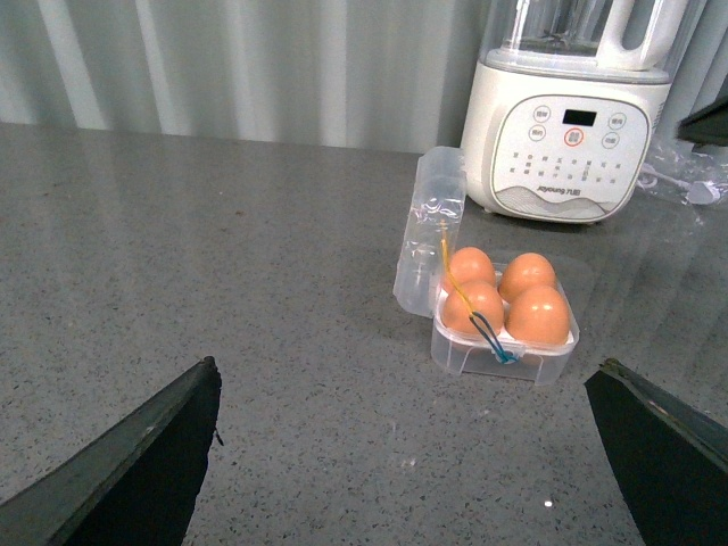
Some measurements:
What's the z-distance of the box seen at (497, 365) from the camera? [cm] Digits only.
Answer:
31.8
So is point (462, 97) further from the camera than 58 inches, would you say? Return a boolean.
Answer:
false
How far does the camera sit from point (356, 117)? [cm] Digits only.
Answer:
75.9
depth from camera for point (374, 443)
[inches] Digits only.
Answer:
10.9
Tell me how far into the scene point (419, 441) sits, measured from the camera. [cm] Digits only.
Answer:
27.8
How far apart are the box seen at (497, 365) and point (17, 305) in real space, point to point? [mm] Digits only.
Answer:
387
